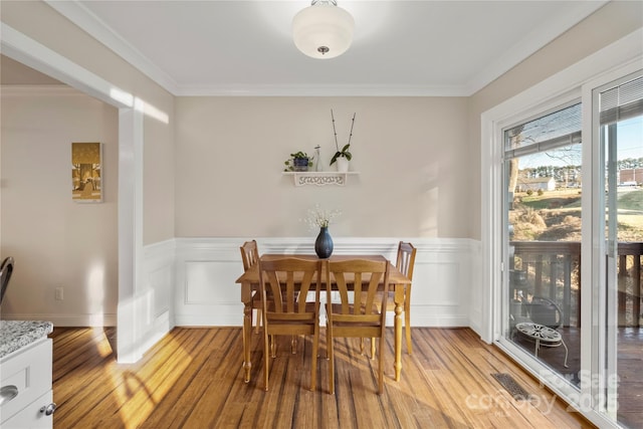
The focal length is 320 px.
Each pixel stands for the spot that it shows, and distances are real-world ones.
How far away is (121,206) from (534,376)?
365 centimetres

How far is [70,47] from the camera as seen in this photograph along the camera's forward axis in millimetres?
2109

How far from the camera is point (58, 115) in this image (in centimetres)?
338

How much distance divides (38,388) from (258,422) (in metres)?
1.35

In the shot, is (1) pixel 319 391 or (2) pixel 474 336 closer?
(1) pixel 319 391

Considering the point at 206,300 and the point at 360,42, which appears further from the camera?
the point at 206,300

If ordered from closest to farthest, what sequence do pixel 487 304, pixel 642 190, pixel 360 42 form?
pixel 642 190
pixel 360 42
pixel 487 304

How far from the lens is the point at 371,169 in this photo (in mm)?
3523

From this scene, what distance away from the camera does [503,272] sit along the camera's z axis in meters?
3.00

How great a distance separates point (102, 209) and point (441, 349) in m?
3.76

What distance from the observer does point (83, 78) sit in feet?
7.22

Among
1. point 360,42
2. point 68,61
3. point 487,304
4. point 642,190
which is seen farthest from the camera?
point 487,304

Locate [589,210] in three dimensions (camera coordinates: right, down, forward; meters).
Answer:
(1.66, -0.02, 1.96)

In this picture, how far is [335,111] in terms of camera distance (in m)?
3.51

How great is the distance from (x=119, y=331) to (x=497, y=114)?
3.88 m

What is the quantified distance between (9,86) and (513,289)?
542cm

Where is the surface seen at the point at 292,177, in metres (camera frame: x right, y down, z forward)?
(-0.32, -0.41, 3.53)

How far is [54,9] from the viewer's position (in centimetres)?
197

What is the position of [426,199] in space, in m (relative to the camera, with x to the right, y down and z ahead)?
(1.17, -0.17, 3.51)

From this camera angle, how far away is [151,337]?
3.01m

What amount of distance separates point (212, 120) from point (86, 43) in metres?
1.35

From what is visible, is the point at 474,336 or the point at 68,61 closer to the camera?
the point at 68,61

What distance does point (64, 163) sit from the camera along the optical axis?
11.1 feet
